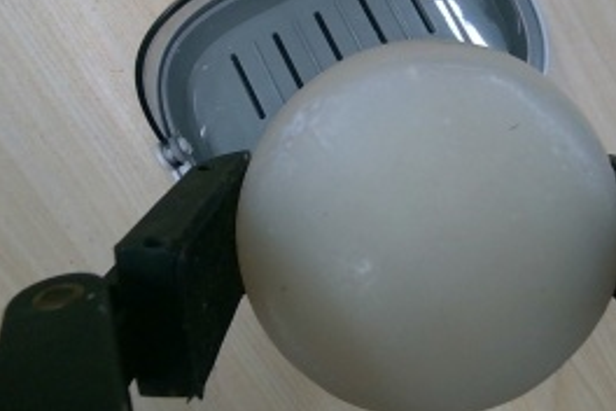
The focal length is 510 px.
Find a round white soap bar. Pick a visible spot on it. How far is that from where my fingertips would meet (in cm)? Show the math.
Where the fingertips would meet: at (417, 183), depth ≈ 11.2 cm
Round white soap bar: at (430, 230), depth ≈ 7.7 cm
Ahead = object depth − fingertip depth = 7.7 − 11.2 = -3.5 cm
Right of the fingertips ≈ -0.1 cm
Down from the fingertips ≈ 0.5 cm
Distance = √(ahead² + right² + down²) = √((-3.5)² + (-0.1)² + 0.5²) = 3.5 cm
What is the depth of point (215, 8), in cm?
16.3
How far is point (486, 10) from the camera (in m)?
0.172
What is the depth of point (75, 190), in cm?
20.3
